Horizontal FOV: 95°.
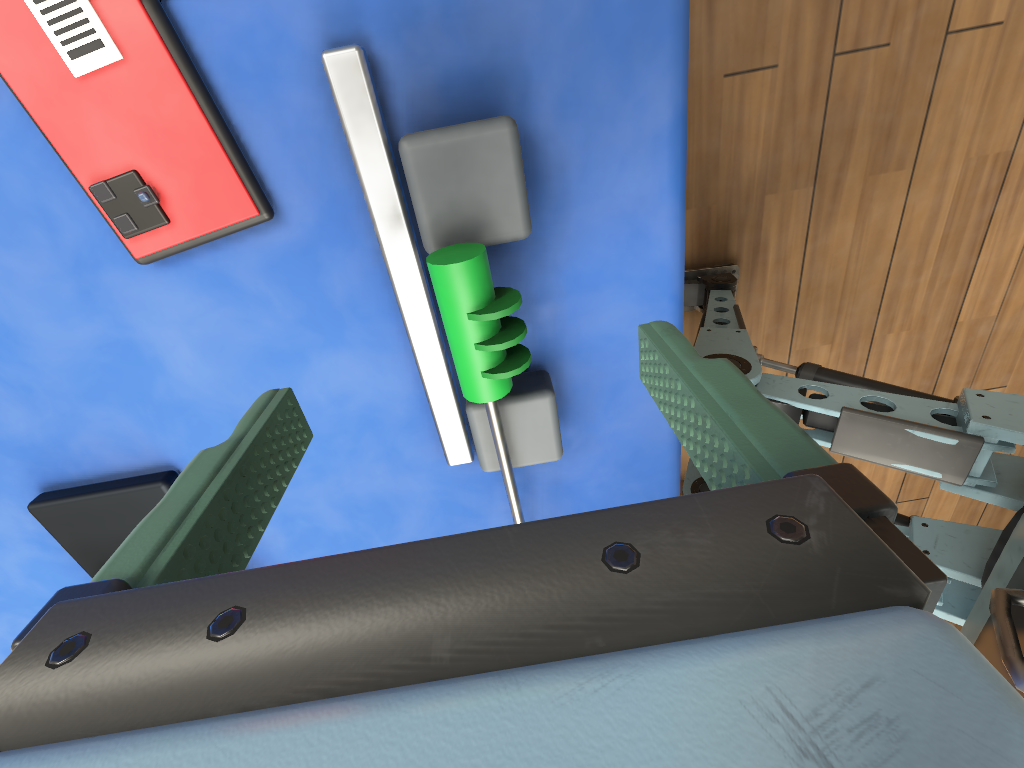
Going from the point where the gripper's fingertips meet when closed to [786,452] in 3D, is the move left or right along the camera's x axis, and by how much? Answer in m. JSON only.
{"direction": "right", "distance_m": 0.064}

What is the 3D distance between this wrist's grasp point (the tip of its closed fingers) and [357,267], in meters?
0.125

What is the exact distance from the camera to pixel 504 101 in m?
0.208

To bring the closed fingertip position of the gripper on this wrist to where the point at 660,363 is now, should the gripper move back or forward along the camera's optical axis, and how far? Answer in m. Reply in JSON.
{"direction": "back", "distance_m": 0.023}

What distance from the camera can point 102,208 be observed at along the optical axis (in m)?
0.208

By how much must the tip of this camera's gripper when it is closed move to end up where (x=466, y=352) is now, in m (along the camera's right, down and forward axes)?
(-0.007, -0.014, 0.058)

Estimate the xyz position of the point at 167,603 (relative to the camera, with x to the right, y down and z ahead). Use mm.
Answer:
(-47, 30, 63)

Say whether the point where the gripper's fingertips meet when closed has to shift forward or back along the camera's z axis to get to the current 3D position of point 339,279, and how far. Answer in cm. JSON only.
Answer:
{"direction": "forward", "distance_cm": 9.0}

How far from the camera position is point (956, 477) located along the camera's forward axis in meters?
0.511

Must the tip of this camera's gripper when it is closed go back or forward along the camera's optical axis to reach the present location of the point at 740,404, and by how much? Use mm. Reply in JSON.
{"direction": "back", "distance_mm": 51}

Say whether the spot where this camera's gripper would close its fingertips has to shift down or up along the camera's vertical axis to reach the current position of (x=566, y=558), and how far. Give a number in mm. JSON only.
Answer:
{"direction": "down", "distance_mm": 23}

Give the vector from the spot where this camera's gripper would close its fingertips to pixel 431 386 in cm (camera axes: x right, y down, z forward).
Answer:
(-3.2, 0.2, 11.4)

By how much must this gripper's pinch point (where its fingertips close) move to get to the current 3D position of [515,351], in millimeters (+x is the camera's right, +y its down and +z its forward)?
(16, -15, 73)

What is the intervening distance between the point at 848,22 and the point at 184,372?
1139 mm

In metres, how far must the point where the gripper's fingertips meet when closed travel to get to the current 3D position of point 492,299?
0.064

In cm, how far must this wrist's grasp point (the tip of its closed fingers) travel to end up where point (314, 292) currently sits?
13.8

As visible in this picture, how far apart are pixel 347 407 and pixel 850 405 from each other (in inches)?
22.92

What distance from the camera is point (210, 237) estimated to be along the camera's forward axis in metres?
0.221

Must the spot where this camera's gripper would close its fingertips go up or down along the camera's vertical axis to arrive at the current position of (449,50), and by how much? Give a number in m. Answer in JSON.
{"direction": "up", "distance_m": 0.141}

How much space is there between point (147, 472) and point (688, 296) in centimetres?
96.5
